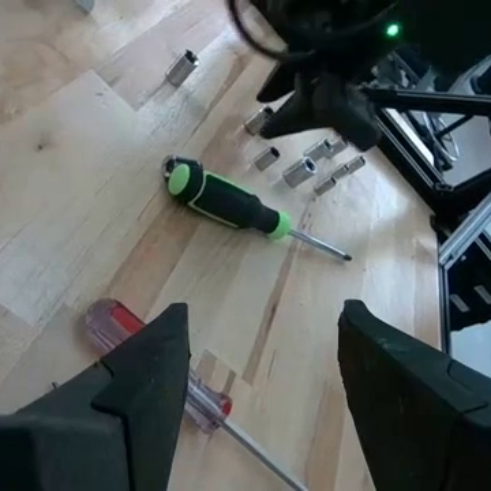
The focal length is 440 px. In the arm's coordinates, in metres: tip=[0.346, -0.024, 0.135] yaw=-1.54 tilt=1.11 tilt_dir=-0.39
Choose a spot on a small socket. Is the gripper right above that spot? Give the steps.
Small socket: pixel (268, 157)
Going straight down, the gripper lands at: (48, 431)
Offset right in the image ≈ 0.135 m
Offset up in the image ≈ 0.250 m
Image right, in the arm's axes = (cos(yaw), sin(yaw)) = (cos(-1.54), sin(-1.54)) = (0.031, -1.000)
Image up, in the arm's axes = (-sin(yaw), cos(yaw)) = (1.000, 0.031)
Move = offset right × image right + offset up × image up = 0.135 × (0.031, -1.000) + 0.250 × (1.000, 0.031) = (0.254, -0.127) m
Target = tip + move = (0.346, -0.024) + (0.254, -0.127) = (0.600, -0.151) m
Distance to move = √(0.254² + (-0.127)²) = 0.284 m
Lined up (within 0.02 m)? 0.284 ≥ 0.02, so no
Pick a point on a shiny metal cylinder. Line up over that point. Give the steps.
Shiny metal cylinder: pixel (183, 67)
Going straight down, the gripper lands at: (48, 431)
Offset right in the image ≈ 0.038 m
Offset up in the image ≈ 0.295 m
Image right, in the arm's axes = (cos(yaw), sin(yaw)) = (cos(-1.54), sin(-1.54)) = (0.031, -1.000)
Image up, in the arm's axes = (-sin(yaw), cos(yaw)) = (1.000, 0.031)
Move = offset right × image right + offset up × image up = 0.038 × (0.031, -1.000) + 0.295 × (1.000, 0.031) = (0.296, -0.029) m
Target = tip + move = (0.346, -0.024) + (0.296, -0.029) = (0.642, -0.053) m
Distance to move = √(0.296² + (-0.029)²) = 0.297 m
Already lined up (within 0.02 m)? 0.297 ≥ 0.02, so no
